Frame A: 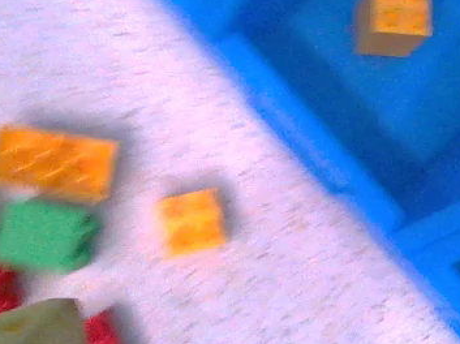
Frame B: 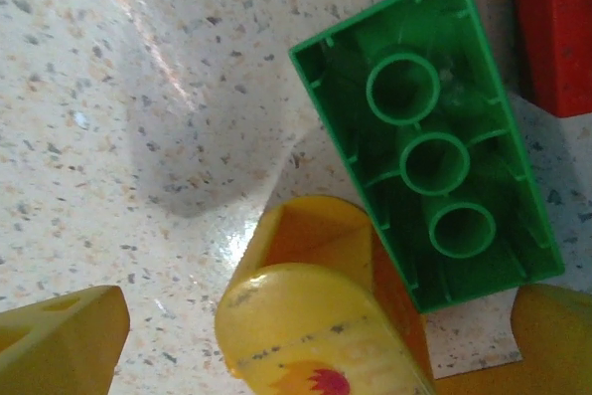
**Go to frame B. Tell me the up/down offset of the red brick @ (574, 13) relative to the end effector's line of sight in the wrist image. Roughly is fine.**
In gripper coordinates, the vertical delta from the gripper's pointing axis to the red brick @ (574, 13) is 66 millimetres up.

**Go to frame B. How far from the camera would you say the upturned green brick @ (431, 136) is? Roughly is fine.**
From the lens, the upturned green brick @ (431, 136) is about 73 millimetres away.

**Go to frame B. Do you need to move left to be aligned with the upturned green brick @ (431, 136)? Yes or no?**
no

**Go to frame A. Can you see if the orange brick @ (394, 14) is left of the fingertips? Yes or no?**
no

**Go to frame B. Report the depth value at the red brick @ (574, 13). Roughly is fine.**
Measured from the camera, the red brick @ (574, 13) is 64 millimetres away.

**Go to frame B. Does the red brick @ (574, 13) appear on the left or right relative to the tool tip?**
Measured against the claw, the red brick @ (574, 13) lies right.

